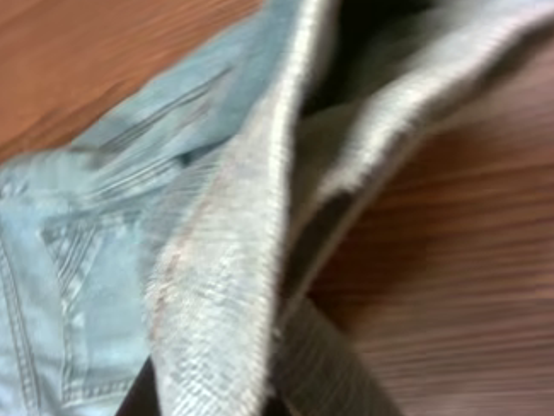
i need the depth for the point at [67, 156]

40.0 centimetres.

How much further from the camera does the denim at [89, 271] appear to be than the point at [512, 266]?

9.0 centimetres.

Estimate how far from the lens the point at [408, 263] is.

32.3 centimetres.

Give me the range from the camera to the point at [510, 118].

29.8 centimetres.

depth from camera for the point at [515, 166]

29.9 centimetres.

